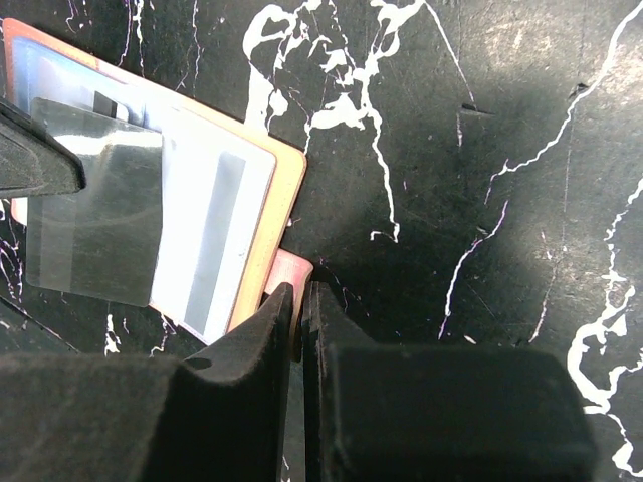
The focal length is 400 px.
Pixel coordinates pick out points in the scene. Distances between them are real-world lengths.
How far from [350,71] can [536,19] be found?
0.05 m

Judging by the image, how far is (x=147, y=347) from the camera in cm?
21.5

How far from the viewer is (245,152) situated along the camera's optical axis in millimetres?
147

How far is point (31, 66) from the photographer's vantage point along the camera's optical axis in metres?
0.17

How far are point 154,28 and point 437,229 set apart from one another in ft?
0.43

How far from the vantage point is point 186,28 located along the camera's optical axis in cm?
14.7

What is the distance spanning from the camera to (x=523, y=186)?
0.383ft

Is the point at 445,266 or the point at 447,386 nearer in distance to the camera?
the point at 447,386

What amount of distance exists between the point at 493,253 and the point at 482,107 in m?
0.04

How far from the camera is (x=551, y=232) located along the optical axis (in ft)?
0.39

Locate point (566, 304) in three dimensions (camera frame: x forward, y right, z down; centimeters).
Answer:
(12.2, 7.6, 1.9)

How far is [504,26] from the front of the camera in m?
0.11

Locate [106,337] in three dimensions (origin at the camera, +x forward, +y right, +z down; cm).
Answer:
(22.8, -12.5, 5.4)

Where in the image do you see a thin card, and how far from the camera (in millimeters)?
[99,216], 173 millimeters

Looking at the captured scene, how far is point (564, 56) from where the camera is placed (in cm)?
10.4

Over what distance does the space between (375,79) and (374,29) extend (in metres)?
0.01

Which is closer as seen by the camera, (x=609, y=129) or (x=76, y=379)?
(x=76, y=379)

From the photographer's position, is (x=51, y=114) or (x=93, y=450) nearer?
(x=93, y=450)
